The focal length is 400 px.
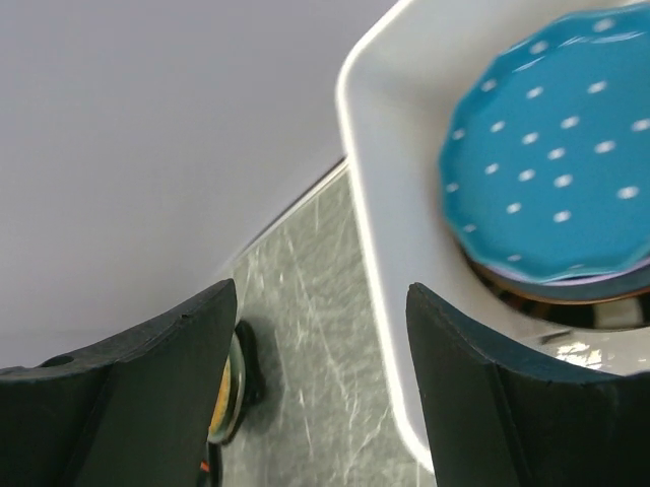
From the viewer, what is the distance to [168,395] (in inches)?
3.53

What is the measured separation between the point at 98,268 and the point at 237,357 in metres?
0.318

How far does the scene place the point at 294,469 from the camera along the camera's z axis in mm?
587

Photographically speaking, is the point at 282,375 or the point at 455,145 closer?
the point at 455,145

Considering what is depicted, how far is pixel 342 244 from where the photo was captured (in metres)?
0.578

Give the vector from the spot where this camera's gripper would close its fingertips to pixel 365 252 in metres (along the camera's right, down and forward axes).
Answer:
(0.031, -0.010, 0.161)

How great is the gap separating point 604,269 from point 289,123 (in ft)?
1.292

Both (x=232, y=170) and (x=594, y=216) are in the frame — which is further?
(x=232, y=170)

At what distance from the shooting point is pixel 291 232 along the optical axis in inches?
26.58

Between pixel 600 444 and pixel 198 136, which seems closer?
pixel 600 444

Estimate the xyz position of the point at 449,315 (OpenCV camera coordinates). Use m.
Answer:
(0.031, 0.020, 0.106)

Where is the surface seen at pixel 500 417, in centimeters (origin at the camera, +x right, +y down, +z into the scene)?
(2.7, 2.8, 6.3)

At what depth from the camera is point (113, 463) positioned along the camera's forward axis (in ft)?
0.235

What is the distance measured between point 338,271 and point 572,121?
0.356 metres

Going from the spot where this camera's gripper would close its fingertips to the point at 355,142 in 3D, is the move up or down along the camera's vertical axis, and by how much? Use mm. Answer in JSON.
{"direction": "up", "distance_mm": 103}

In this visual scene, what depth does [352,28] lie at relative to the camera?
1.375 feet

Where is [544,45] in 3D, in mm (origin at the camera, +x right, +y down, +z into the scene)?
(166, -154, 309)

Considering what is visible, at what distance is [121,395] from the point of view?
0.231 ft

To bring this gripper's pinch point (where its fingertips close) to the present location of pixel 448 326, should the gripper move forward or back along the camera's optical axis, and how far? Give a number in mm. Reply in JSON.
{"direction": "back", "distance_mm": 51}

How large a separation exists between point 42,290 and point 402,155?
0.732m

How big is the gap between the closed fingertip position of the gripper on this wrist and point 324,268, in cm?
45.2

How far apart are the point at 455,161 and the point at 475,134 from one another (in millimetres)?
29

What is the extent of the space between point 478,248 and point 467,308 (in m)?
0.055

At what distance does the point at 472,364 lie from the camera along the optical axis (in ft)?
0.246

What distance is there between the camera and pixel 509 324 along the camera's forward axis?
353 mm

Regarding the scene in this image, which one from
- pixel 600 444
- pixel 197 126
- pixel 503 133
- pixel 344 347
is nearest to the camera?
pixel 600 444

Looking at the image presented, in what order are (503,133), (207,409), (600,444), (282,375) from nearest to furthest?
1. (600,444)
2. (207,409)
3. (503,133)
4. (282,375)
